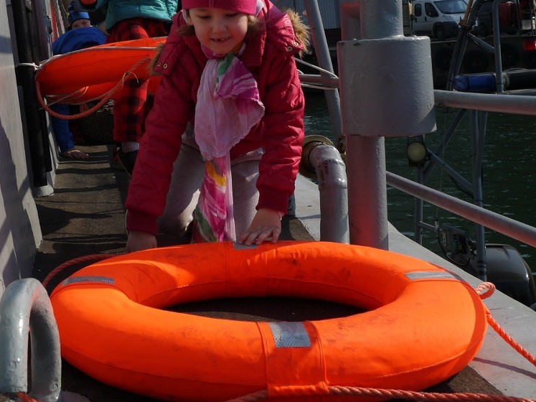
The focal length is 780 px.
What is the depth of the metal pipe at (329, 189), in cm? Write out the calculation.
Edges: (316, 135), (342, 243)
True size ≈ 32.9 cm
Apparent size = √((342 - 316)² + (243 - 135)²) = 111 px
Distance = focal length · true size / apparent size = 780 · 32.9 / 111 = 231.2 cm
